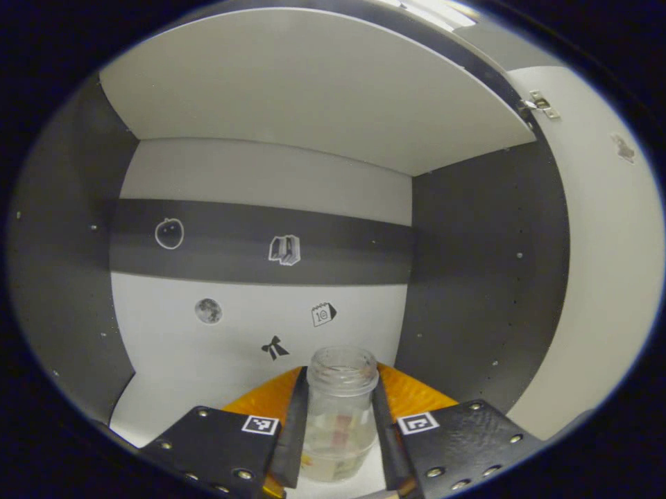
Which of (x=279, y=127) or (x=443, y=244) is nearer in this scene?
(x=279, y=127)

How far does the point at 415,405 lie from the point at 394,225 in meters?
0.347

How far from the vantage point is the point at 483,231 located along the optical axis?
0.858 feet

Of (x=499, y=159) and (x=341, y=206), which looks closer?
(x=499, y=159)

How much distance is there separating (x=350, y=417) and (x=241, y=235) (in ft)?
0.910

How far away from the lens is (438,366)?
0.978 ft

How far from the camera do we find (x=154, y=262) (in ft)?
0.785

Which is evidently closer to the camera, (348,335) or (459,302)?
(459,302)

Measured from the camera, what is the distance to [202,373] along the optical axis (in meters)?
0.262

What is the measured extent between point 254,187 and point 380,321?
0.336 m

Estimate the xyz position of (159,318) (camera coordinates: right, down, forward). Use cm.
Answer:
(-25.8, 11.6, 24.0)

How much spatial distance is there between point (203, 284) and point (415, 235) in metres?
0.373

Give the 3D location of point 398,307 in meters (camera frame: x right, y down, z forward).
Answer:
(0.127, 0.126, 0.400)

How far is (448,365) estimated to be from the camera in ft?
0.916

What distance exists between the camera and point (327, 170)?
0.340m

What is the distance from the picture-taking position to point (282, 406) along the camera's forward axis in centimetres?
8.4

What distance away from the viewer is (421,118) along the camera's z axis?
0.678 ft
